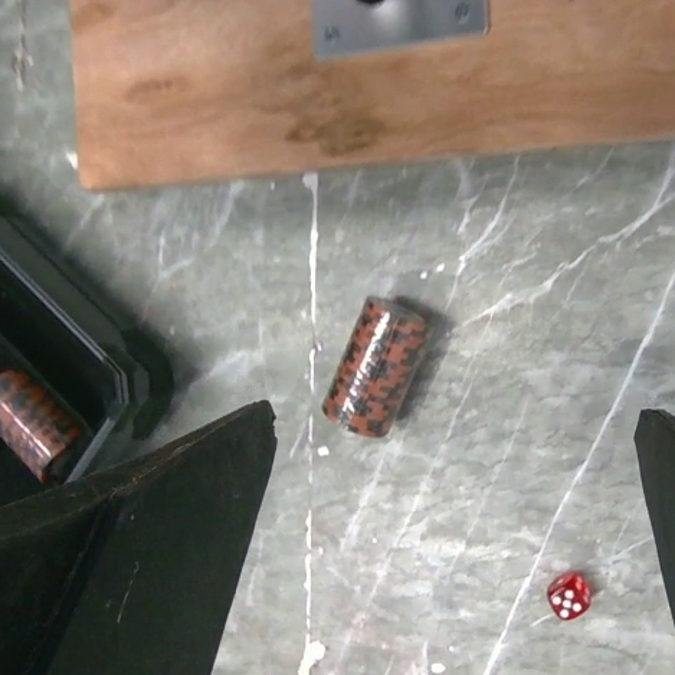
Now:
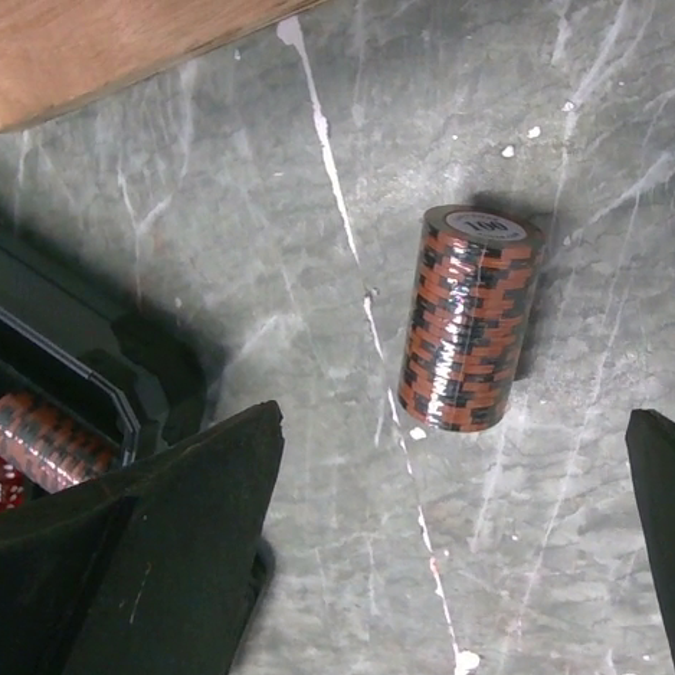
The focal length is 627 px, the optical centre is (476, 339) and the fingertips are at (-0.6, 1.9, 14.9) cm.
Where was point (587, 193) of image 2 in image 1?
[464, 308]
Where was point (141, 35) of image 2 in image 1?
[217, 159]
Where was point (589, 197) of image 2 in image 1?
[464, 310]
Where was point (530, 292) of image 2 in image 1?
[419, 356]
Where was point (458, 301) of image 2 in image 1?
[375, 344]
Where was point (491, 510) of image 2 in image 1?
[362, 516]
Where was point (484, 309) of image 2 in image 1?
[389, 355]
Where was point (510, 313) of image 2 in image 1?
[404, 362]
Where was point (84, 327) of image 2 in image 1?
[103, 328]
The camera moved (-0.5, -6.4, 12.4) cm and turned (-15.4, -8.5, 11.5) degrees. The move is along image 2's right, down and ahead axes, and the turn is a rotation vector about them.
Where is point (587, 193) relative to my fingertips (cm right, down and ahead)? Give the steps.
In image 1: (464, 308)
Lens distortion: small
Without the rotation = (464, 308) rotated by (15.4, 8.5, -11.5) degrees = (535, 126)
Shift in y = 126 - 193 = -67 px
Pixels from centre = 126 - 339 = -213 px
Depth = (focal length * move down - pixels from centre * move ahead) / shift = (627 * (-6.4) - (-213) * 12.4) / (-67) = (-4012.8 - (-2641.2)) / (-67) = -1371.6 / (-67) = 20.5 cm
Right of the camera = (x - centre x) * depth / focal length = (587 - 476) * 20.5 / 627 = 3.6 cm
Down from the camera = (y - centre y) * depth / focal length = (193 - 339) * 20.5 / 627 = -4.8 cm
From the fingertips = (right, down, depth) - fingertips = (3.6, -4.8, 20.5) - (-0.6, 1.9, 14.9) = (4.2, -6.7, 5.6) cm
Would the fingertips close on that exact spot? no
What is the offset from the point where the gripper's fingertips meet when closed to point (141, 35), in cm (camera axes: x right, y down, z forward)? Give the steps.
In image 1: (217, 159)
Lens distortion: small
Without the rotation = (217, 159) rotated by (15.4, 8.5, -11.5) degrees = (250, 26)
Shift in x = 250 - 141 = 109 px
Pixels from centre = 250 - 476 = -226 px
Depth = (focal length * move right - pixels from centre * move ahead) / shift = (627 * (-0.5) - (-226) * 12.4) / 109 = (-313.5 - (-2802.4)) / 109 = 2488.9 / 109 = 22.8 cm
Right of the camera: about -12.3 cm
Down from the camera: about -11.2 cm
From the fingertips = (right, down, depth) - fingertips = (-12.3, -11.2, 22.8) - (-0.6, 1.9, 14.9) = (-11.7, -13.1, 7.9) cm
Would the fingertips close on that exact spot? no
